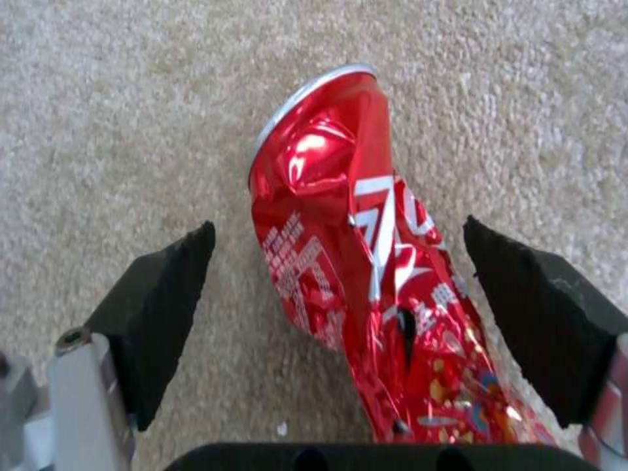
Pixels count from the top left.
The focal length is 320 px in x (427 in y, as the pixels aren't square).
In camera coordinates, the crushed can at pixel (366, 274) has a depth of 8.3 cm.
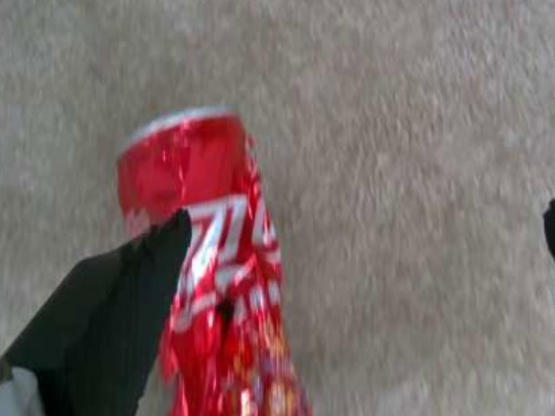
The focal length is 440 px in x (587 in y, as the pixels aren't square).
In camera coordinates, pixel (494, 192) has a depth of 23.9 cm.
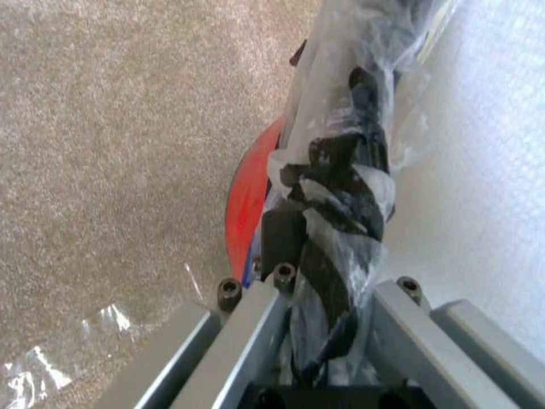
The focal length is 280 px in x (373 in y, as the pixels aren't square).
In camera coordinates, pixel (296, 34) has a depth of 52.2 cm.
